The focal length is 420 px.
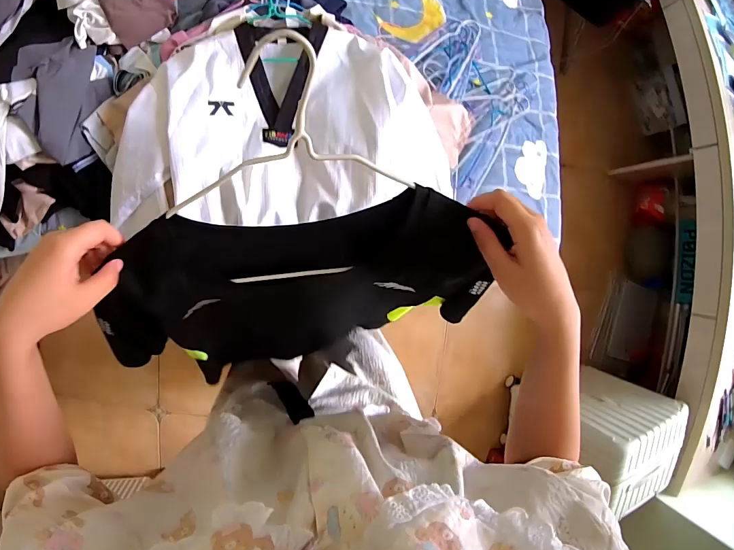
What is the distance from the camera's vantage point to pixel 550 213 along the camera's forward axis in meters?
1.070

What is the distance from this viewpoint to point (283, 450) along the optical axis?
384mm

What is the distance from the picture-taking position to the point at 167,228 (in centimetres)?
31.2

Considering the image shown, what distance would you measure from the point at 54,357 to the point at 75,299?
4.225 feet

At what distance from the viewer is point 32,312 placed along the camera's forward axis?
0.814 feet

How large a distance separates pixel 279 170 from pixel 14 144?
580 mm

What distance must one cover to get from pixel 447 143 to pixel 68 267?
31.98 inches

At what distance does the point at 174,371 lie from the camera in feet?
4.281

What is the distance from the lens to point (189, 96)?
0.697 m

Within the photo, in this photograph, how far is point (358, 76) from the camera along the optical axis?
788 millimetres

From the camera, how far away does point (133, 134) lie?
686 mm

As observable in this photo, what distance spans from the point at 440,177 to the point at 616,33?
4.111 ft

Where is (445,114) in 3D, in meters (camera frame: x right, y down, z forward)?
(0.194, -0.353, 0.898)

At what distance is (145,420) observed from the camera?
128.0cm

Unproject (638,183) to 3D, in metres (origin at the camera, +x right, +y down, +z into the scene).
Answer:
(1.381, -0.391, 1.717)

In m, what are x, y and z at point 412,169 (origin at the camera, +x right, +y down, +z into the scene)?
(0.097, -0.209, 0.833)

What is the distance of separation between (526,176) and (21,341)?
43.17 inches
